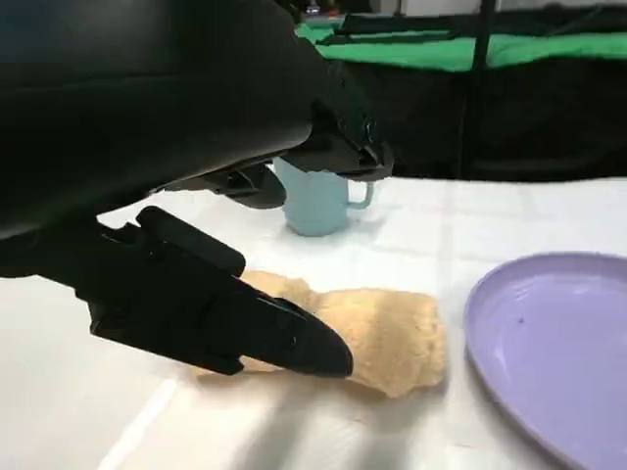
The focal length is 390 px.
Question: Not the pixel distance, the real one: how far is the spot at (x=282, y=243) from the spot at (x=511, y=344)?
Answer: 24.4 cm.

Question: Which one's nearer, the spot at (x=425, y=128) or the spot at (x=388, y=21)?
Answer: The spot at (x=425, y=128).

Question: Say the depth of the empty lilac plate.
Answer: 26.1 cm.

Question: Where in the image can you see the teal cup?
Answer: (x=318, y=206)

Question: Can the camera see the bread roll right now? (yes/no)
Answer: No.

